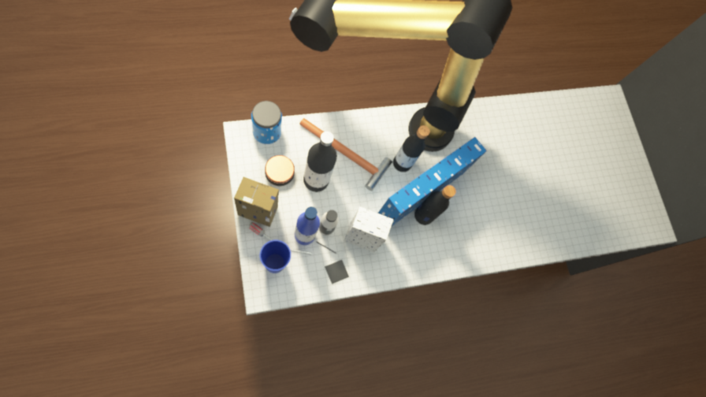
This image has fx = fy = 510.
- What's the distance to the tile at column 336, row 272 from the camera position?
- 4.7 ft
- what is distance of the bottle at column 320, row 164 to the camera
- 4.3 ft
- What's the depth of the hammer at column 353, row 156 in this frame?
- 5.0 ft
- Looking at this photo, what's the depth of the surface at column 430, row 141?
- 5.1 ft
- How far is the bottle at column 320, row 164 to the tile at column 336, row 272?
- 1.0 ft
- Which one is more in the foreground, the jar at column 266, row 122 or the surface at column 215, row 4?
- The jar at column 266, row 122
